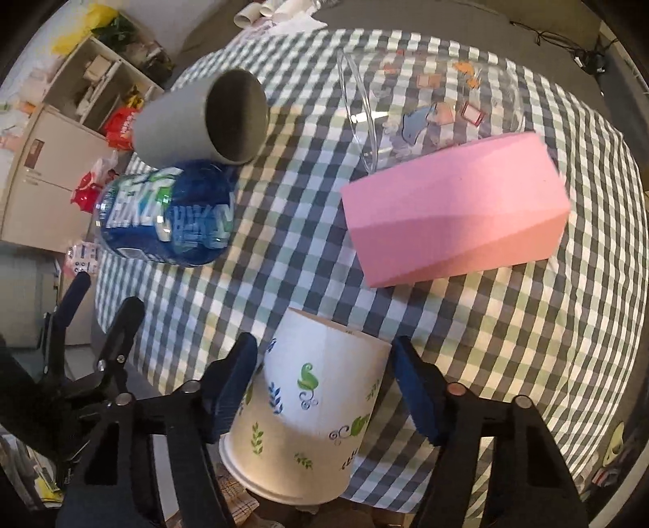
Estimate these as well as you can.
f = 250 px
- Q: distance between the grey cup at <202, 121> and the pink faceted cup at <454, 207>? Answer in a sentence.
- The direct distance between the grey cup at <202, 121> and the pink faceted cup at <454, 207> works out to 5.3 in.
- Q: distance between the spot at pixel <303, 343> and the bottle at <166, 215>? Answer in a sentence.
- The direct distance between the spot at pixel <303, 343> and the bottle at <166, 215> works out to 3.7 in.
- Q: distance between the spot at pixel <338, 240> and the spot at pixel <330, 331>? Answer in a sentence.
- The direct distance between the spot at pixel <338, 240> and the spot at pixel <330, 331> works out to 2.7 in.
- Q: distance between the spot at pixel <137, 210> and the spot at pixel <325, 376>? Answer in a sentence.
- The direct distance between the spot at pixel <137, 210> and the spot at pixel <325, 376> works out to 5.3 in.
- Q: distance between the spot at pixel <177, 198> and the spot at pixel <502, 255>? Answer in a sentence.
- The direct distance between the spot at pixel <177, 198> and the spot at pixel <502, 255> works out to 6.1 in.
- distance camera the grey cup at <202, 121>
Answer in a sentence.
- From the viewpoint of this photo, the grey cup at <202, 121> is 4.4 in away.
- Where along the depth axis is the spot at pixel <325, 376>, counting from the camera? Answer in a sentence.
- The spot at pixel <325, 376> has a depth from the camera of 3.5 in.
